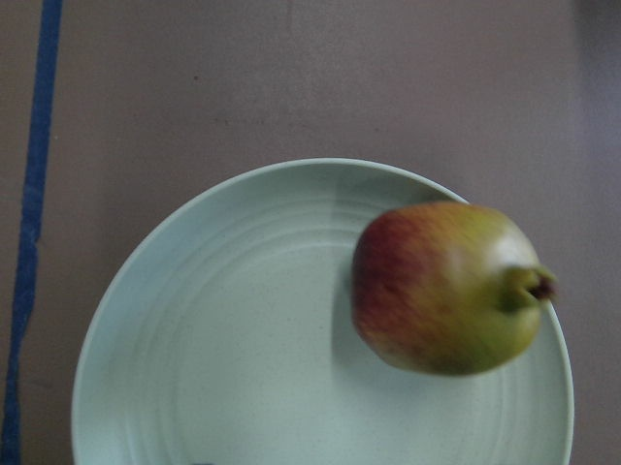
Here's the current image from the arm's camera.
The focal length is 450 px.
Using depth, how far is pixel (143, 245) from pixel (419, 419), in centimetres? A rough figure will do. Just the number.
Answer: 16
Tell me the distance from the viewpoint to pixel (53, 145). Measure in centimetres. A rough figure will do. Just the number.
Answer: 23
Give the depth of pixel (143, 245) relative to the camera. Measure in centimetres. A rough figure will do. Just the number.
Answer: 20
